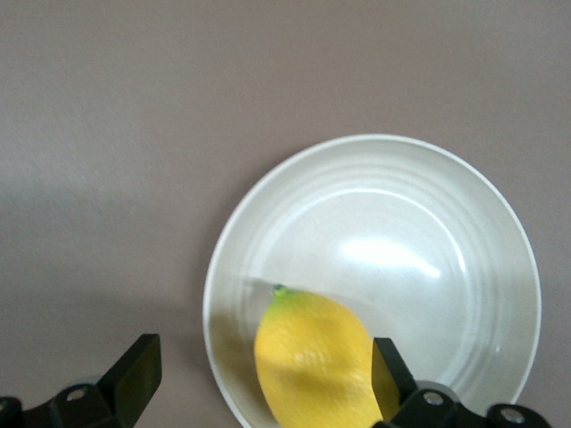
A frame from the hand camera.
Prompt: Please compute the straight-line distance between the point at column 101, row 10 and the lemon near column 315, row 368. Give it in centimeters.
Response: 23.4 cm.

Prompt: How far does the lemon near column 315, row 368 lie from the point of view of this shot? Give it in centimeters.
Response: 15.8 cm.

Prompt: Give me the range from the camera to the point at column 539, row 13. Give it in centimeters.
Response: 25.0 cm.

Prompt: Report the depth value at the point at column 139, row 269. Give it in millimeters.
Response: 212 mm.

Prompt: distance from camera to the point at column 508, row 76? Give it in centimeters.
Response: 24.5 cm.

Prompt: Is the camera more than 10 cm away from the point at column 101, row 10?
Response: Yes.

